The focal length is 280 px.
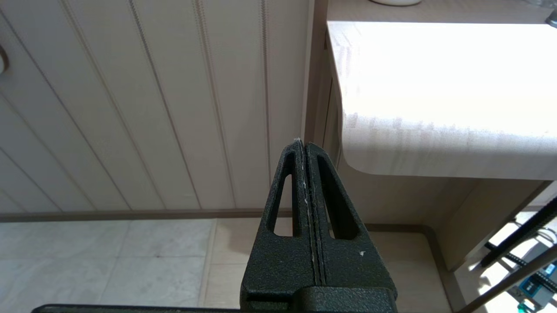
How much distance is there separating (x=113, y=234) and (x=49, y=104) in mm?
617

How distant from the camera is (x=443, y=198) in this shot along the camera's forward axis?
0.973 meters

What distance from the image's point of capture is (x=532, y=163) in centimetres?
27.0

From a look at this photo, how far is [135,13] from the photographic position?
543 mm

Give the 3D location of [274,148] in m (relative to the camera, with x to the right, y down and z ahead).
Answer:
(-0.021, -0.037, 0.847)

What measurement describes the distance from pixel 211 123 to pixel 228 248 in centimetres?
53.1

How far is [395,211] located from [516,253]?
425 mm

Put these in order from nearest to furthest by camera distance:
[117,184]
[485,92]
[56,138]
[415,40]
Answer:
[485,92] → [415,40] → [56,138] → [117,184]

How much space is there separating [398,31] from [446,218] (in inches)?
35.76

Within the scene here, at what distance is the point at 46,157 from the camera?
86.2 centimetres

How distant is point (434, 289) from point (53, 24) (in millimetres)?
1285

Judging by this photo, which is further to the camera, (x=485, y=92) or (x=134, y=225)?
(x=134, y=225)

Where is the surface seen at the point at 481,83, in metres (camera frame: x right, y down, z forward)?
(0.185, -0.072, 0.261)

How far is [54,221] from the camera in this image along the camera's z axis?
116.8cm

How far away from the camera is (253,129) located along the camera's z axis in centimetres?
79.1

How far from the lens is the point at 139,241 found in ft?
3.625

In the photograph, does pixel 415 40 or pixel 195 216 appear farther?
pixel 195 216

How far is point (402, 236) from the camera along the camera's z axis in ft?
3.597

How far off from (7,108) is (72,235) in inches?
24.36

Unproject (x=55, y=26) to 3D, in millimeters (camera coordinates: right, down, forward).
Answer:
(-455, -269, 560)

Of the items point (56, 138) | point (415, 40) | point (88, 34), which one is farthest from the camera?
point (56, 138)

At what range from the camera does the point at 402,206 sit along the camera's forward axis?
1.012 meters

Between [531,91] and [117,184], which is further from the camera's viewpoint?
[117,184]
